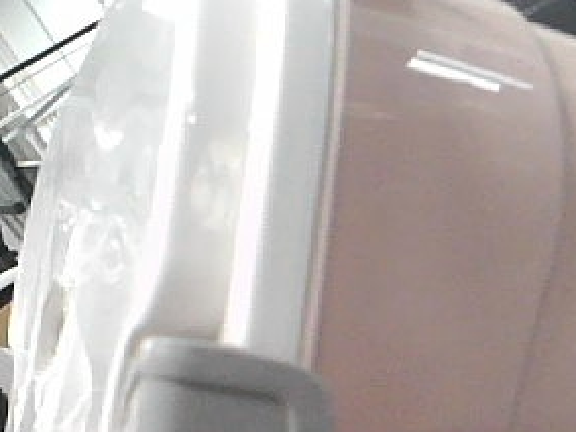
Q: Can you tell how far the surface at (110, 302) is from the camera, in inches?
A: Depth: 5.6in.
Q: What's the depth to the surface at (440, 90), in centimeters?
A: Approximately 12.8cm.
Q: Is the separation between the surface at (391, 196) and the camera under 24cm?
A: yep
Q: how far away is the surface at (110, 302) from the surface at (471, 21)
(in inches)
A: About 2.5in apart.
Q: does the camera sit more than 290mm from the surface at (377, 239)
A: nope
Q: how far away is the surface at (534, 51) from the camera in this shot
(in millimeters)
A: The depth is 144mm.
